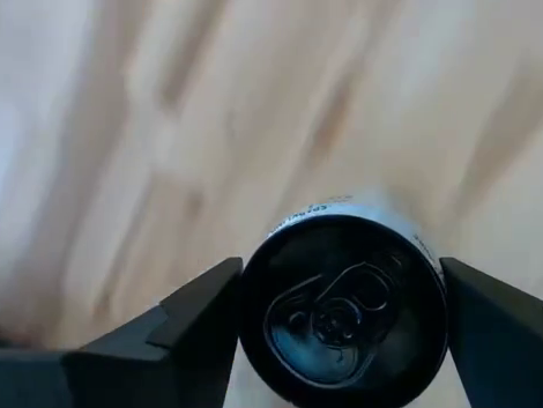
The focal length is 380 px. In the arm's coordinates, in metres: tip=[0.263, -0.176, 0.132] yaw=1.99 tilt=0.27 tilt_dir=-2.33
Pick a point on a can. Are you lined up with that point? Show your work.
Can: at (343, 308)
Where the gripper would land: (345, 276)
Offset right in the image ≈ 0.000 m
Offset up in the image ≈ -0.003 m
Image right, in the arm's axes = (cos(yaw), sin(yaw)) = (cos(1.99), sin(1.99)) = (-0.407, 0.913)
Image up, in the arm's axes = (-sin(yaw), cos(yaw)) = (-0.913, -0.407)
Move = offset right × image right + offset up × image up = 0.000 × (-0.407, 0.913) + (-0.003) × (-0.913, -0.407) = (0.003, 0.001) m
Goal = tip + move = (0.263, -0.176) + (0.003, 0.001) = (0.266, -0.175) m
Length of the move = √(0.003² + 0.001²) = 0.003 m
Lined up (within 0.02 m)? 0.003 < 0.02, so yes
